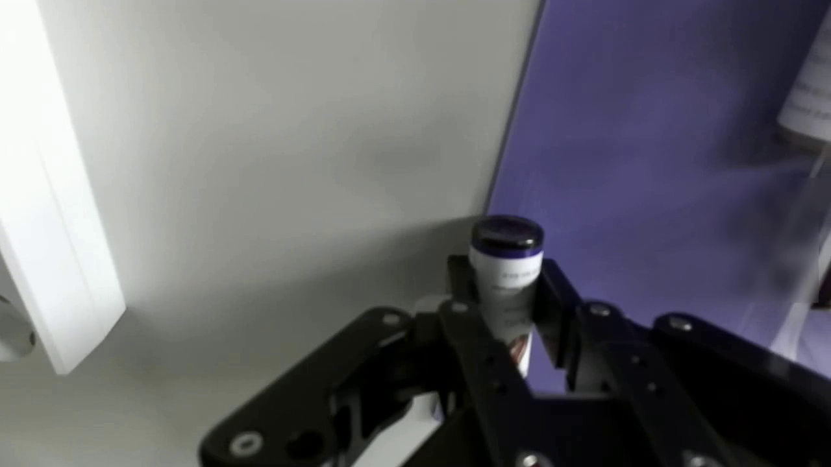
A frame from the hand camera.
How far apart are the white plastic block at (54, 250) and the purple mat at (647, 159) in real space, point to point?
Just about 20.1 cm.

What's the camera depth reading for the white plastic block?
That's 16.5 cm.

